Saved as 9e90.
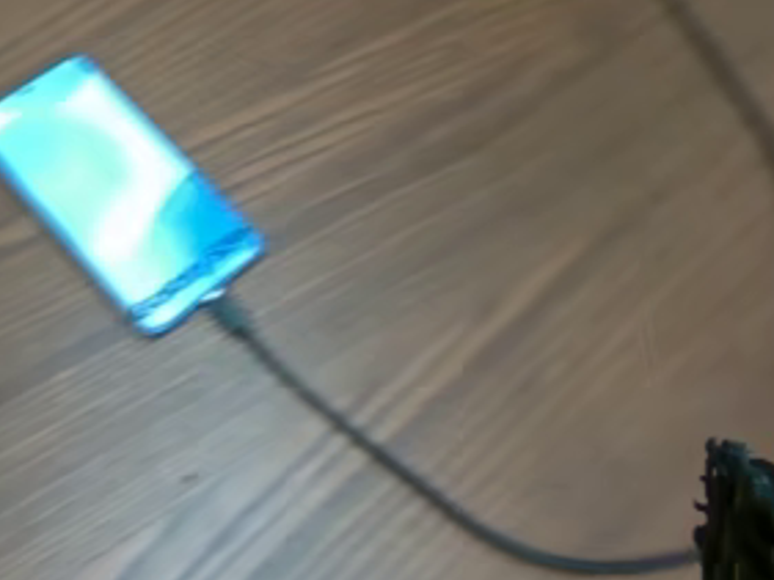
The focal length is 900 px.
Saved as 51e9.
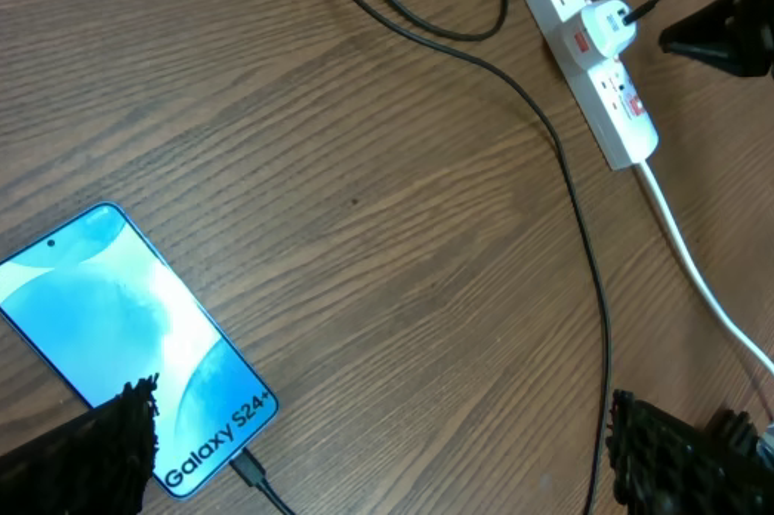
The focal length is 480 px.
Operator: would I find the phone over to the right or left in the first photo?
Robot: left
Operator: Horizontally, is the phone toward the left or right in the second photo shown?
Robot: left
